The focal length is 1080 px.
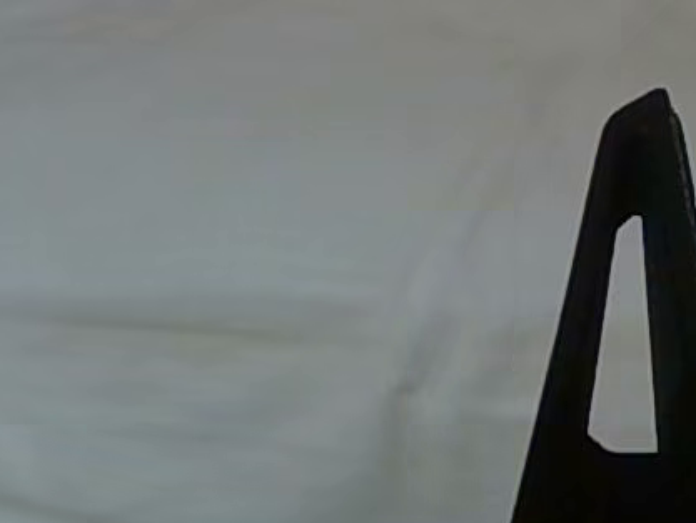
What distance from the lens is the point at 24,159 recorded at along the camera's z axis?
54.0cm

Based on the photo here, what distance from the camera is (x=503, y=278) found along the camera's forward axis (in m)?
0.458

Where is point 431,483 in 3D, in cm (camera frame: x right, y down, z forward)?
(4.0, 10.2, 51.7)

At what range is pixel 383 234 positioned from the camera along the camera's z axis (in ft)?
1.561

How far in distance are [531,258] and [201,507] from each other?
21.6cm

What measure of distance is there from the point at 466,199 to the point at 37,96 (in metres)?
0.219

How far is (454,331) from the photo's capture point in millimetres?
467

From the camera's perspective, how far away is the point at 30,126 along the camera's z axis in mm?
550

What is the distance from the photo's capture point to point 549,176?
0.468 metres

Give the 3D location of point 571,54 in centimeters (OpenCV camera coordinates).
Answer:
(10.6, -10.0, 51.1)

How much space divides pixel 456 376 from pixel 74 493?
8.47 inches

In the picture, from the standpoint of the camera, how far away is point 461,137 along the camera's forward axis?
49.1 cm

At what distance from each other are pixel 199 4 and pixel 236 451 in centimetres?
22.6

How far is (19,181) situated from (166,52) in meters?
0.091

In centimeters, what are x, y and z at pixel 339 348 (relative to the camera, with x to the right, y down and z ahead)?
(-0.1, 3.7, 48.7)

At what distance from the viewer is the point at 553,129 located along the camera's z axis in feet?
1.582

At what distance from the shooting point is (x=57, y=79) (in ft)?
1.856
